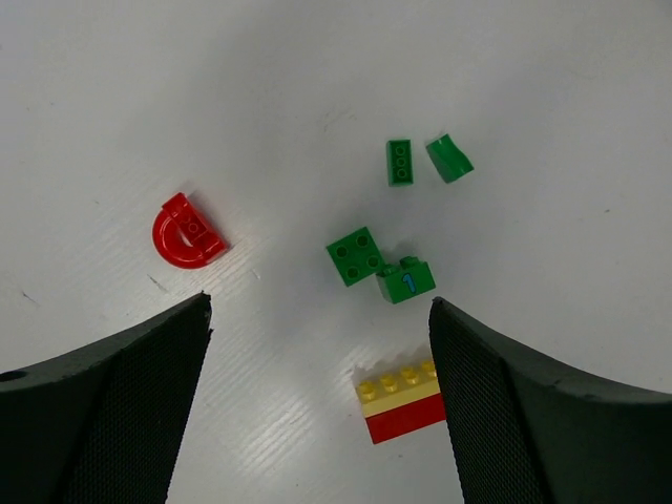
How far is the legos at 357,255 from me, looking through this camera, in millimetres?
282 millimetres

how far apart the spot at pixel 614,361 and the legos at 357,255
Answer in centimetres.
22.7 centimetres

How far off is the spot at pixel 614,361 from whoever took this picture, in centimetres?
32.2 centimetres

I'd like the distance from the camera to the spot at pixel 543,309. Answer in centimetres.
31.5 centimetres

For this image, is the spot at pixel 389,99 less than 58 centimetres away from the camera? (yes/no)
yes

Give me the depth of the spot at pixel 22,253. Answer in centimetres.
28.0 centimetres

